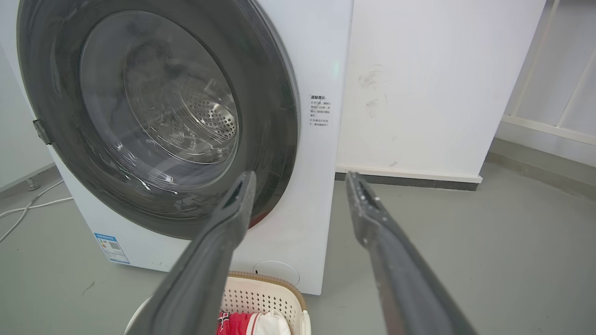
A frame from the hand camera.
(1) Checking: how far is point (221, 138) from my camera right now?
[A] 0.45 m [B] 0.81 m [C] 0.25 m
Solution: A
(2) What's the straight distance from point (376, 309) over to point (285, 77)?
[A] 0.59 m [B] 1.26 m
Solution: A
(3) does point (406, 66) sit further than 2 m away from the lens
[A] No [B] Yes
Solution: A
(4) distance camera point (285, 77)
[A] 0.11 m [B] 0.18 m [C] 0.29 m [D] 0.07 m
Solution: C
